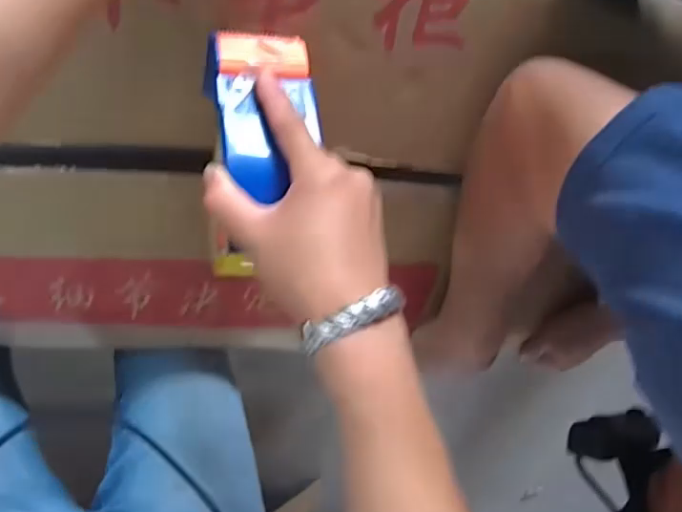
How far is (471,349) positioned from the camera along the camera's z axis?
0.541m

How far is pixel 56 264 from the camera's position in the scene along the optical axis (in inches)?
16.65

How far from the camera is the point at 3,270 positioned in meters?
0.409

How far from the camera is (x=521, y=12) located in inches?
16.18

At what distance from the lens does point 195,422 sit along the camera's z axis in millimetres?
524

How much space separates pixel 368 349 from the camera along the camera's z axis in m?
0.299

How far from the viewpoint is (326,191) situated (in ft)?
0.993

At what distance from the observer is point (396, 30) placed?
393 millimetres

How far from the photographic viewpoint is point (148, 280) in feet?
1.480
